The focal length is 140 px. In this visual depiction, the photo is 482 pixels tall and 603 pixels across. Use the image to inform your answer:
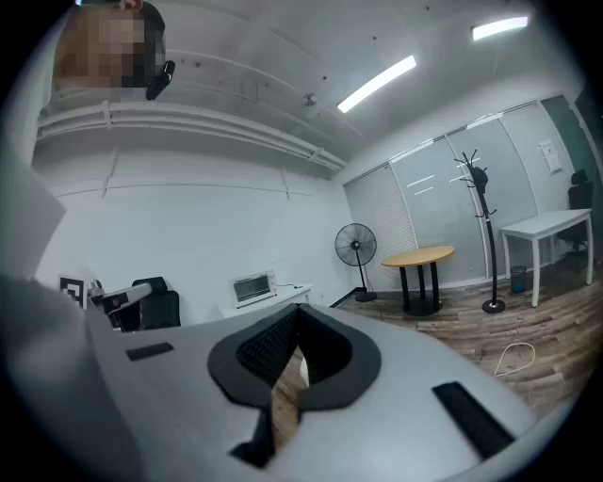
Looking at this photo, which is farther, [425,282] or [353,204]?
[353,204]

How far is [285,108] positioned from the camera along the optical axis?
2.083 m

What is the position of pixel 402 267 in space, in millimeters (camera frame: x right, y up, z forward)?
(1325, -403, 1602)

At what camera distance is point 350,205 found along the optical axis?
9.307 feet

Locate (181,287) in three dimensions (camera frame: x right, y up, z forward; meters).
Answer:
(-1.195, -0.508, 1.132)

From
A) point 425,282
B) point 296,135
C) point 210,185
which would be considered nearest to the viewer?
point 210,185

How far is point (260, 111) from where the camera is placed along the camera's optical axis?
1.979 meters

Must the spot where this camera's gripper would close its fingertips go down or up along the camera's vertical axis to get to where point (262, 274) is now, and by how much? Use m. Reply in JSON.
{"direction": "down", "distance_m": 0.289}

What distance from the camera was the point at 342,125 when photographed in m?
2.516

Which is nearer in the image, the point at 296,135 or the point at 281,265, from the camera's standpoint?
the point at 281,265

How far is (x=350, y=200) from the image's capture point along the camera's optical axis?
2808mm

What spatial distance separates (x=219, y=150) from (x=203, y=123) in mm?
521

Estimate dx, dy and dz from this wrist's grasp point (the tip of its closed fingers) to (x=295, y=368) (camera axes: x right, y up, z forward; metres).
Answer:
(-0.047, -1.227, 0.983)

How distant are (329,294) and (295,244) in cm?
107.6

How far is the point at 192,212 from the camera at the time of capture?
1.347 m

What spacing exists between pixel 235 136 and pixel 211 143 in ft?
1.518

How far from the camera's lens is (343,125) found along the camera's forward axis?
2510mm

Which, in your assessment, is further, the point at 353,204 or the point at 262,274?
the point at 353,204

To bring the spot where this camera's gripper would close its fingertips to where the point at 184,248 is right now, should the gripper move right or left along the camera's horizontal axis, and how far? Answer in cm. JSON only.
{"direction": "left", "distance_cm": 120.2}

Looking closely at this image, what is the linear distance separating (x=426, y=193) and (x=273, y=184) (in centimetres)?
243.2

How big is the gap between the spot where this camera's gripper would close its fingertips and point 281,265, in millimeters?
1848

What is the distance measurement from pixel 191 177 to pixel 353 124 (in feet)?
10.056

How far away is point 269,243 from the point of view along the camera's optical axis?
73.78 inches

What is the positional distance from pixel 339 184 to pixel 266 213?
72.69 inches

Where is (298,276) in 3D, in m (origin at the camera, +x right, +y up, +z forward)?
(-0.041, -0.577, 2.037)

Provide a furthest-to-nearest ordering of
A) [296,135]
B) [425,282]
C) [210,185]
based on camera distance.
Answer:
[296,135] → [425,282] → [210,185]

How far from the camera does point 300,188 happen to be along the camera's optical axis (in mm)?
2471
